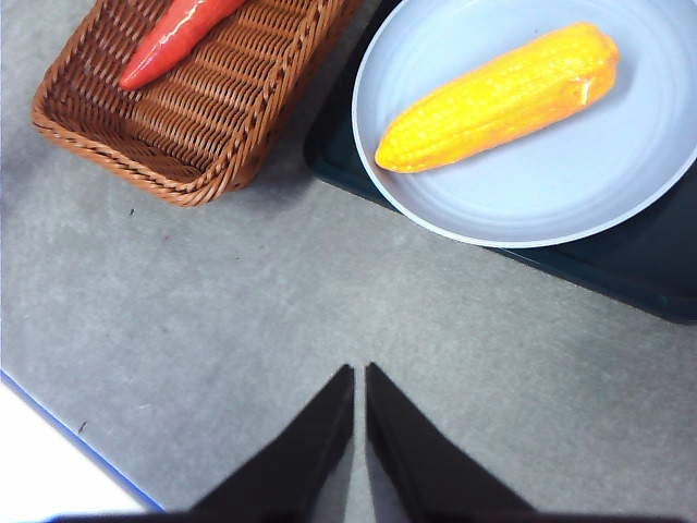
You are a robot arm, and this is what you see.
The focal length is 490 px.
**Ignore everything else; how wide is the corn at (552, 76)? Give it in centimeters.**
4.3cm

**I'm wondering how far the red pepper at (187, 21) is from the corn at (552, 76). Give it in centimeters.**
27.8cm

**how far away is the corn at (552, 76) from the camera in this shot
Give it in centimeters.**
25.3cm

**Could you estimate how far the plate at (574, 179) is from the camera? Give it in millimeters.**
279mm

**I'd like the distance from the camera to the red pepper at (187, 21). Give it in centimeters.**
38.0cm

